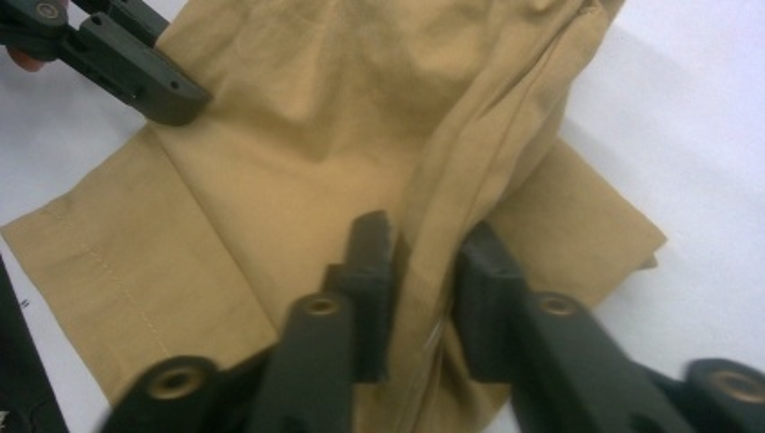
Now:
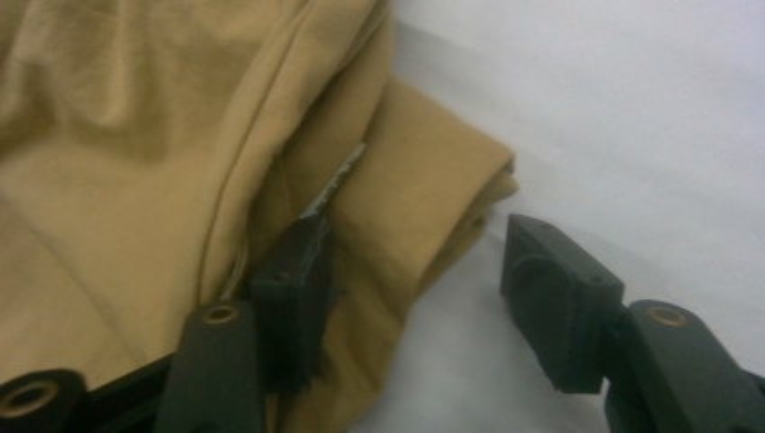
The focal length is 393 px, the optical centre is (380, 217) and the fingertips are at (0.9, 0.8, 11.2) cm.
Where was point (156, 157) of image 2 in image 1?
[318, 153]
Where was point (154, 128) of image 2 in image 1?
[325, 128]
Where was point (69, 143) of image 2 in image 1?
[244, 123]
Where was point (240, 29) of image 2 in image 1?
[440, 64]
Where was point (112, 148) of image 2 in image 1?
[282, 137]
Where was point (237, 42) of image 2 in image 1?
[435, 75]
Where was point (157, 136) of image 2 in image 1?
[325, 135]
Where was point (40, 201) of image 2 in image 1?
[214, 168]
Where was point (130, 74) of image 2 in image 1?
[322, 79]
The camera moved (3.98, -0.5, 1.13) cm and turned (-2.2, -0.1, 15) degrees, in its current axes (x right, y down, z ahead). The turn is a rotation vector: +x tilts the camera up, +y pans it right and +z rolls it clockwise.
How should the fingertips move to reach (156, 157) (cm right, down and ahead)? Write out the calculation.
Match in image 1: (318, 153)
Lens distortion: small
With the camera's turn undone = (318, 153) rotated by (2.2, 0.1, -15) degrees = (302, 156)
Parallax in x = 302 − 156 = 146 px
Pixels from centre = 302 − 380 = -78 px
Depth = (focal length × move right − pixels from centre × move ahead) / parallax = (393 × 3.98 − (-78) × 1.13) / 146 = (1564.14 − (-88.14)) / 146 = 1652.28 / 146 = 11.3 cm
Right of the camera = (x − centre x) × depth / focal length = (156 − 380) × 11.3 / 393 = -6.4 cm
Down from the camera = (y − centre y) × depth / focal length = (157 − 217) × 11.3 / 393 = -1.7 cm
From the fingertips = (right, down, depth) − fingertips = (-6.4, -1.7, 11.3) − (0.9, 0.8, 11.2) = (-7.3, -2.5, 0.1) cm
Between the fingers? no
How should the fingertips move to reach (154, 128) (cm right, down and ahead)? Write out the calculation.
Match in image 1: (325, 128)
Lens distortion: small
With the camera's turn undone = (325, 128) rotated by (2.2, 0.1, -15) degrees = (302, 130)
Parallax in x = 302 − 154 = 148 px
Pixels from centre = 302 − 380 = -78 px
Depth = (focal length × move right − pixels from centre × move ahead) / parallax = (393 × 3.98 − (-78) × 1.13) / 148 = (1564.14 − (-88.14)) / 148 = 1652.28 / 148 = 11.2 cm
Right of the camera = (x − centre x) × depth / focal length = (154 − 380) × 11.2 / 393 = -6.4 cm
Down from the camera = (y − centre y) × depth / focal length = (128 − 217) × 11.2 / 393 = -2.5 cm
From the fingertips = (right, down, depth) − fingertips = (-6.4, -2.5, 11.2) − (0.9, 0.8, 11.2) = (-7.3, -3.3, 0.0) cm
Between the fingers? no
